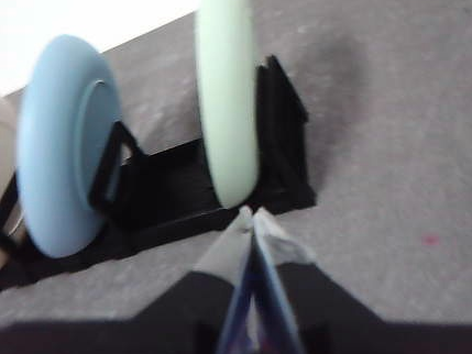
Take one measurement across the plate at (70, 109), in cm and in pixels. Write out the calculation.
Actual size ≈ 18.2 cm
Opposite edges: (47, 256), (82, 41)
Apparent size = √((82 - 47)² + (256 - 41)²) = 218 px
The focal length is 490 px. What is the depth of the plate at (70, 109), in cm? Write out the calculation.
Depth = focal length · actual size / apparent size = 490 · 18.2 / 218 = 40.9 cm
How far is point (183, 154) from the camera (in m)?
0.515
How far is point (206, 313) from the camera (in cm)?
8.1
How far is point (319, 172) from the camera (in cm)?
42.6
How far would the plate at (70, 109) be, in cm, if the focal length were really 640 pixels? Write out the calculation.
Depth = focal length · actual size / apparent size = 640 · 18.2 / 218 = 53.4 cm
